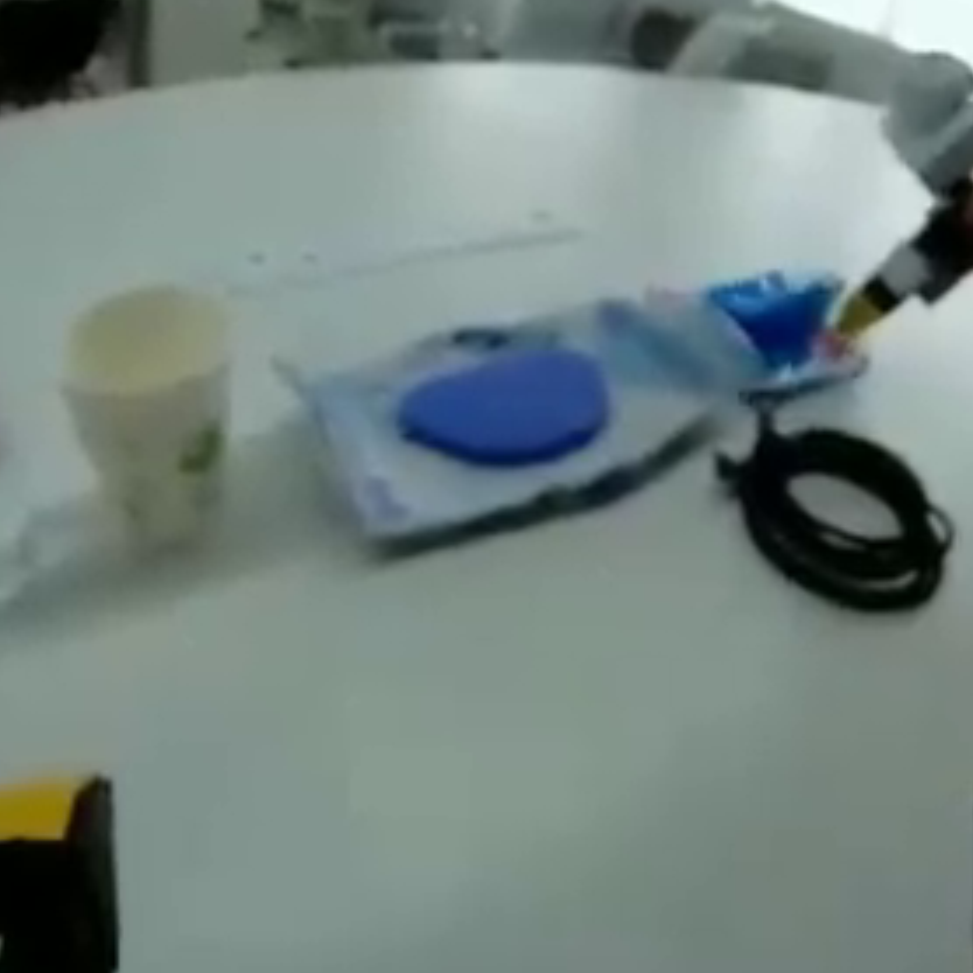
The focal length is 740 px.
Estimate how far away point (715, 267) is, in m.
0.55
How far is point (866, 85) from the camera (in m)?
2.16
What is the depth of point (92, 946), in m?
0.06
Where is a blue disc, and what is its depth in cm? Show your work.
Position in the image: (523, 404)
Opposite edges: (400, 420), (606, 399)
Apparent span = √((606 - 400)² + (420 - 399)²) = 207 px
True span ≈ 10.0 cm
Depth = focal length · true span / apparent span = 740 · 10.0 / 207 = 35.7 cm
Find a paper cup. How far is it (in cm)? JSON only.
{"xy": [148, 351], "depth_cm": 24.0}
